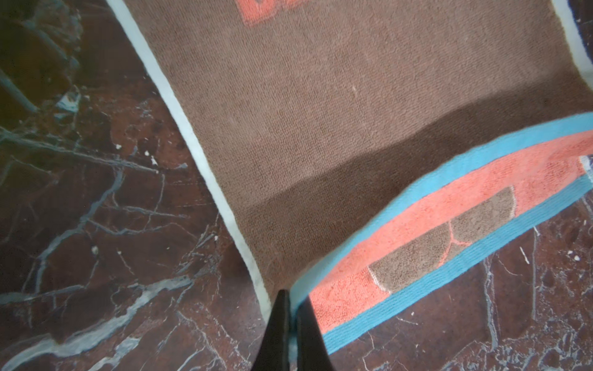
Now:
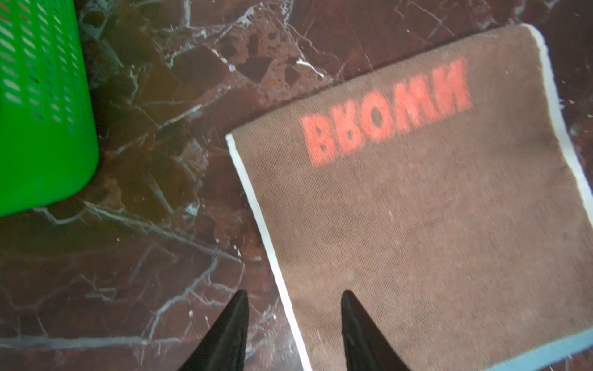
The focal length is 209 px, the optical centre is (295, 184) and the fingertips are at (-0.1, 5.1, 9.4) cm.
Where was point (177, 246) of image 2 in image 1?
[54, 160]
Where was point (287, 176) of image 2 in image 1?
[208, 39]
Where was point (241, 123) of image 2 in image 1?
out of view
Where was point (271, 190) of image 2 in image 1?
[184, 57]
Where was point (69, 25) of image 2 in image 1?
out of view
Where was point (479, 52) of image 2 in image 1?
out of view
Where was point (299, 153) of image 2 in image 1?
[221, 1]
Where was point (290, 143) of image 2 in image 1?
out of view
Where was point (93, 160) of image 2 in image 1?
out of view
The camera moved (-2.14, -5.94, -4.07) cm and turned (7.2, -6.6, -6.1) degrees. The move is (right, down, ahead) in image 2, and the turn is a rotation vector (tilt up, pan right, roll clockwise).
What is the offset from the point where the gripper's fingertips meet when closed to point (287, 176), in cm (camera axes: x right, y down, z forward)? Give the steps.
Same point in image 1: (208, 39)
Lens distortion: small
With the camera's turn undone = (208, 39) rotated by (-7.2, 6.6, 6.1) degrees = (253, 73)
Shift in y = 73 - 176 = -103 px
Pixels from centre = 73 - 184 = -111 px
Depth = (focal length * move down - pixels from centre * move ahead) / shift = (209 * (-5.94) - (-111) * (-4.07)) / (-103) = (-1241.46 - 451.77) / (-103) = -1693.23 / (-103) = 16.4 cm
Right of the camera = (x - centre x) * depth / focal length = (287 - 295) * 16.4 / 209 = -0.6 cm
Down from the camera = (y - centre y) * depth / focal length = (176 - 184) * 16.4 / 209 = -0.6 cm
From the fingertips = (right, down, depth) - fingertips = (-0.6, -0.6, 16.4) - (-0.1, 5.1, 9.4) = (-0.5, -5.7, 7.0) cm
Between the fingers? no
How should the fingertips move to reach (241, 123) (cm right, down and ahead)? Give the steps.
Same point in image 1: out of view, so can't triangulate
Depth by eye ~ 18.3 cm
Right of the camera ~ -4.7 cm
Down from the camera ~ -5.0 cm
From the fingertips = (right, down, depth) - fingertips = (-4.7, -5.0, 18.3) - (-0.1, 5.1, 9.4) = (-4.6, -10.1, 8.9) cm
Between the fingers? no
